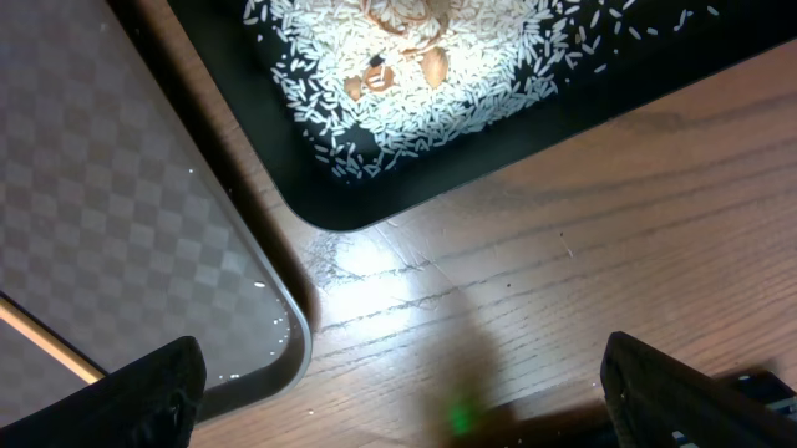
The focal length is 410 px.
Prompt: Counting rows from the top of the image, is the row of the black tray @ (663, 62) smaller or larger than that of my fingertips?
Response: smaller

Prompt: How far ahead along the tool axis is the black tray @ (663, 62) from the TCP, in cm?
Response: 11.9cm

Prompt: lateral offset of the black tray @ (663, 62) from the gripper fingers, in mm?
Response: 118mm right

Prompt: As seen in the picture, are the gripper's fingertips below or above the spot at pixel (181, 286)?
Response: below

